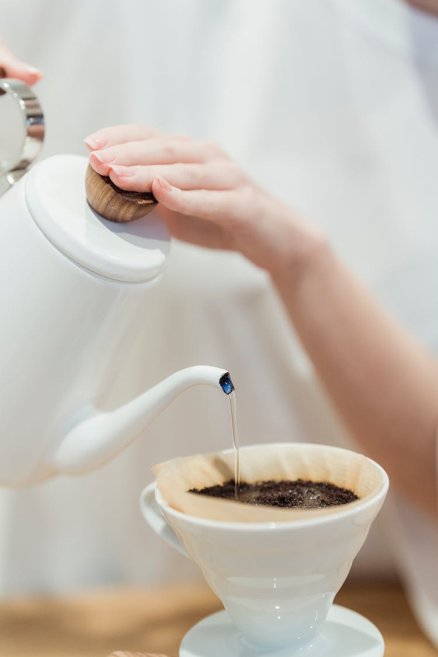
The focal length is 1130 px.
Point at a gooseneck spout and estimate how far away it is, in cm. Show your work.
Position in the image: (126, 420)
Edge pixels: (50, 465), (219, 368)
Size in the image = √((219 − 50)² + (465 − 368)²) = 195 px
Real size ≈ 10.3 cm
Depth = focal length × real size ÷ size in the image = 1130 × 10.3 ÷ 195 = 59.7 cm
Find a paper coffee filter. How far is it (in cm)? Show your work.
Position in the image: (264, 470)
Edge pixels: (158, 486), (379, 470)
Size in the image = √((379 − 158)² + (486 − 470)²) = 222 px
Real size ≈ 11.4 cm
Depth = focal length × real size ÷ size in the image = 1130 × 11.4 ÷ 222 = 58.0 cm
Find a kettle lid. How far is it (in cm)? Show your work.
Position in the image: (91, 229)
Edge pixels: (26, 174), (159, 273)
Size in the image = √((159 − 26)² + (273 − 174)²) = 166 px
Real size ≈ 8.5 cm
Depth = focal length × real size ÷ size in the image = 1130 × 8.5 ÷ 166 = 57.9 cm
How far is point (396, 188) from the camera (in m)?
0.844
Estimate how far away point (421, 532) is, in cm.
78.7
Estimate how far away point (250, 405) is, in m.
0.855
